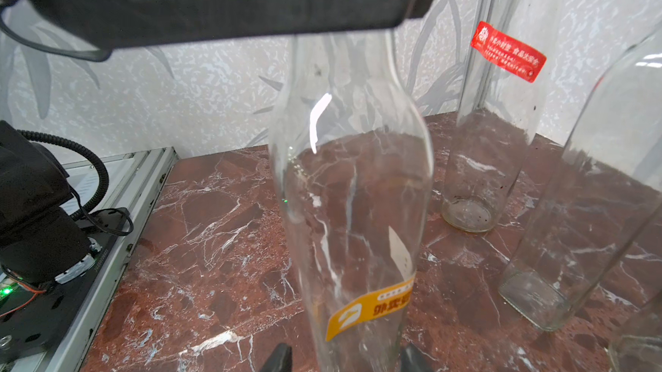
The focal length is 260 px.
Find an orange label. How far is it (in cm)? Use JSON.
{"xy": [502, 50], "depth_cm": 21.7}
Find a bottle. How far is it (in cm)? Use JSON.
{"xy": [642, 135], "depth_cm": 13.5}
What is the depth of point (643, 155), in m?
0.137
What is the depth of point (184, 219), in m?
0.368
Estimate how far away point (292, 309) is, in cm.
25.1
